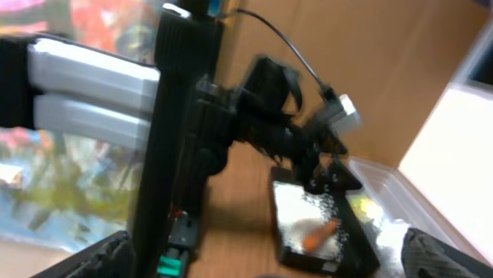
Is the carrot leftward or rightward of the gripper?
My answer: right.
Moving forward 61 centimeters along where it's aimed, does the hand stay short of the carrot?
no
